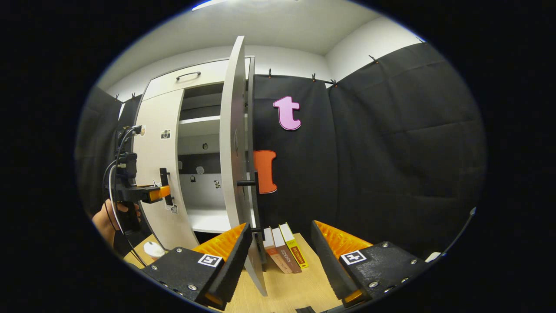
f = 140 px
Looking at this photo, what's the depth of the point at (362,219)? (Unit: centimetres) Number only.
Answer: 70.1
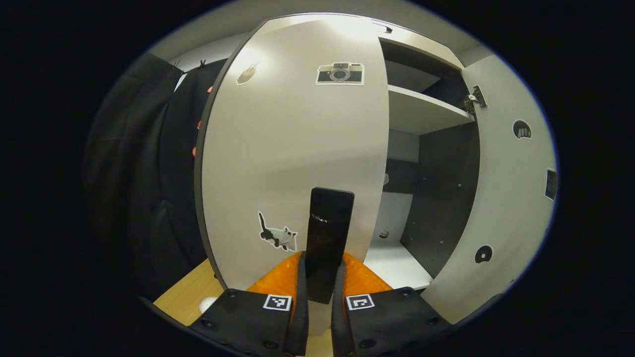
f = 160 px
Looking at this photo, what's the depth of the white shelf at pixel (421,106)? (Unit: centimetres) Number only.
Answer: 23.3
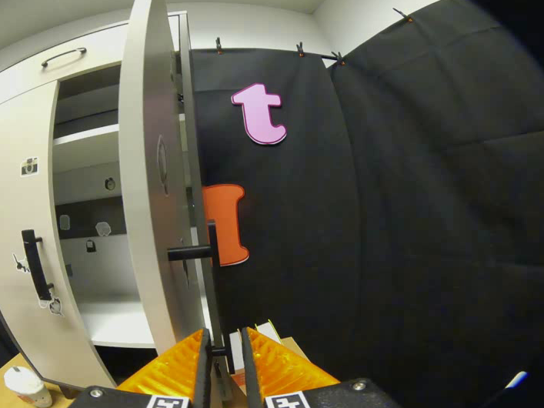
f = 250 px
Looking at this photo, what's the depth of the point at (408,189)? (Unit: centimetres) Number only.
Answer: 73.8
